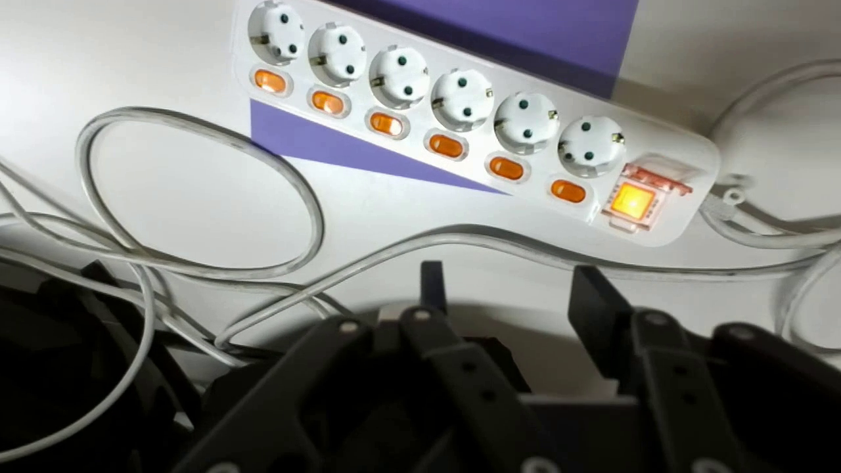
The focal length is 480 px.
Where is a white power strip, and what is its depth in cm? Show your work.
Position in the image: (585, 158)
Endpoints: (232, 38), (698, 206)
Size in pixels = sqrt((698 - 232)**2 + (206 - 38)**2) = 495 px
Actual size ~ 31.2 cm
Depth = focal length * actual size / size in pixels = 480 * 31.2 / 495 = 30.3 cm
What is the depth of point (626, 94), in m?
0.315
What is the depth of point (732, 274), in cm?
34.2
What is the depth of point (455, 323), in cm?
40.8
